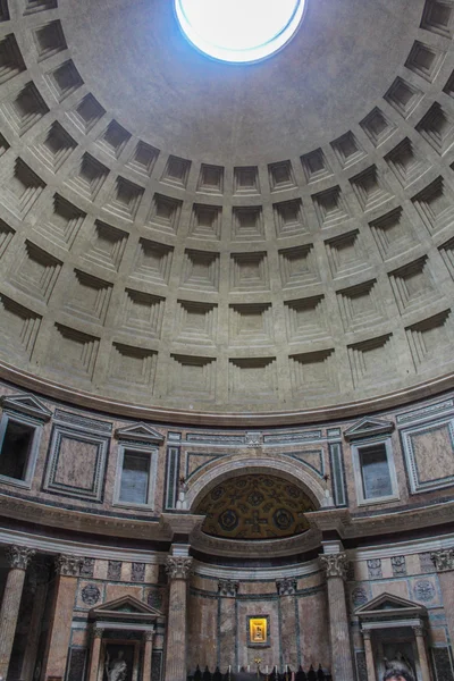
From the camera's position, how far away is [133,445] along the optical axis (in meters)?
22.6

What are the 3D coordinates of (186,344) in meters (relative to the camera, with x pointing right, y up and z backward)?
(-1.73, -0.17, -25.42)

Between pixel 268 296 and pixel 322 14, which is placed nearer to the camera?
pixel 322 14

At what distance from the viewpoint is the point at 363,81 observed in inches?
890

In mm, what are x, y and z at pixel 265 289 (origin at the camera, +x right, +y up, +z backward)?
(1670, 2219, -26031)

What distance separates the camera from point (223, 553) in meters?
22.3

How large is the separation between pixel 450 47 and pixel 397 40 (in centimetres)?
199

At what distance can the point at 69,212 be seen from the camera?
2402 cm

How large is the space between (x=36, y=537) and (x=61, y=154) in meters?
14.2

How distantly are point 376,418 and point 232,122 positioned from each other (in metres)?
13.2

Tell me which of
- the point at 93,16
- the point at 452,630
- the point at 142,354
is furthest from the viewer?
the point at 142,354

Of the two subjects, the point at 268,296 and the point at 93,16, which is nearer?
the point at 93,16

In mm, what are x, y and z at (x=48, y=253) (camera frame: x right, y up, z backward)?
(-7057, 3428, -23391)

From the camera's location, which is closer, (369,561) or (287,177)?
(369,561)

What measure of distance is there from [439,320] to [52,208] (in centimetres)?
1579

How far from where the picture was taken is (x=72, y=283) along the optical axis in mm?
24172

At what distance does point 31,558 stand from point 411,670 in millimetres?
12124

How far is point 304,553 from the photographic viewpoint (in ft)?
71.6

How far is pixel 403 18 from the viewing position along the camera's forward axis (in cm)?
2083

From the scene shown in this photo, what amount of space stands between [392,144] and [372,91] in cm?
213

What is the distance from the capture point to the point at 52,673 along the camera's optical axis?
686 inches

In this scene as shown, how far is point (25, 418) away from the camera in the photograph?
20750 mm

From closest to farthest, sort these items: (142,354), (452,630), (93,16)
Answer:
(452,630) < (93,16) < (142,354)
